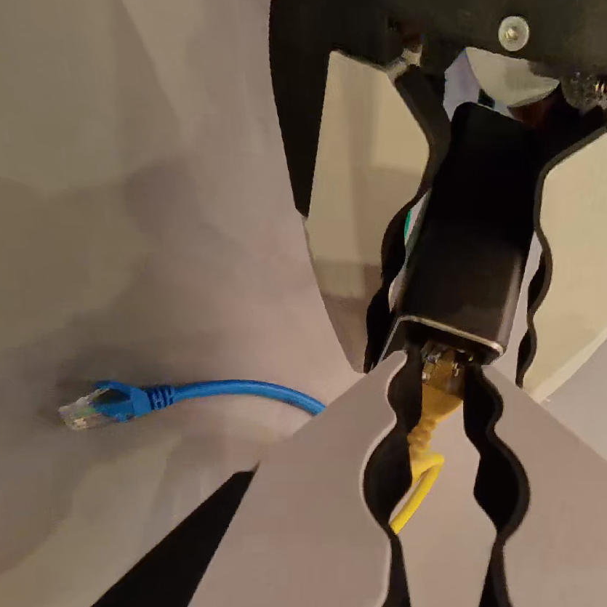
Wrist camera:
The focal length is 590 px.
**Which is closer to the camera if you compare the spot at x=560, y=291 and the spot at x=63, y=299?
(a) the spot at x=63, y=299
(b) the spot at x=560, y=291**
(b) the spot at x=560, y=291

**From where the camera is, is the spot at x=10, y=279 the more distant one compared to the spot at x=480, y=541?
(a) No
(b) Yes**
(a) No

**The spot at x=480, y=525 or the spot at x=20, y=141: which one is nearer the camera?
(a) the spot at x=20, y=141
(b) the spot at x=480, y=525**
(a) the spot at x=20, y=141

**the depth at the spot at x=494, y=81?
(a) 0.026 m
(b) 0.046 m
(c) 0.152 m
(d) 0.084 m**
(c) 0.152 m

**If I drew a straight line from the spot at x=20, y=141 to the spot at x=63, y=299, how long would it be?
(a) 0.059 m
(b) 0.605 m
(c) 0.278 m
(d) 0.128 m**
(a) 0.059 m

